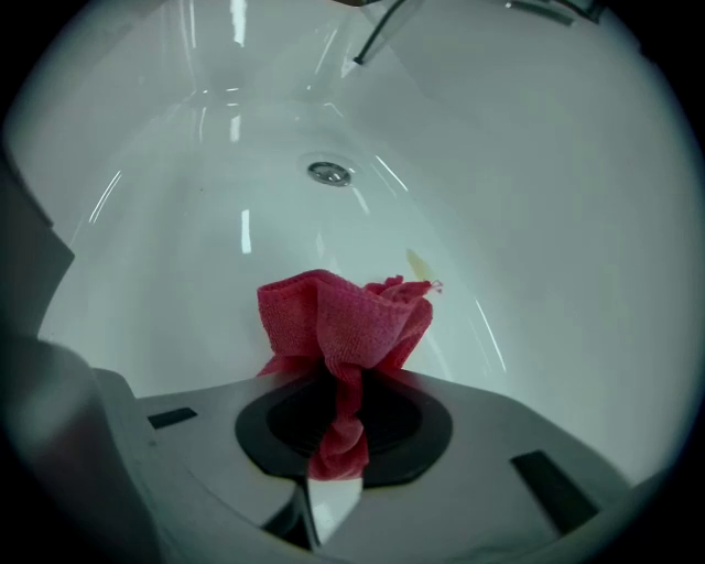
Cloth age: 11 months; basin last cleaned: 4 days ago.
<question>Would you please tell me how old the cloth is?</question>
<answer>11 months</answer>
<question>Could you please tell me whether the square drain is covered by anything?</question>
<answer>The drain is actually round rather than square, and nothing is covering it.</answer>
<question>Please report the distance between the lens and pixel (325, 361). Measure in metres. No need to be exact. Leave out the unit.</question>
<answer>0.08</answer>
<question>How much distance separates the camera from pixel (264, 299) (metres)? No need to be exact. Leave out the unit.</question>
<answer>0.09</answer>
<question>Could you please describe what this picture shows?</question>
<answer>A gripper is holding a crumpled reddish-pink cloth inside a glossy white basin that looks like a bathtub, with a drain and a yellowish stain on its surface.</answer>
<question>How far does the red cloth at (343, 321) lie from the point of view of this shot (metres)? No need to be exact. Leave out the unit.</question>
<answer>0.08</answer>
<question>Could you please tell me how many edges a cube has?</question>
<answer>A cube has 12 edges.</answer>
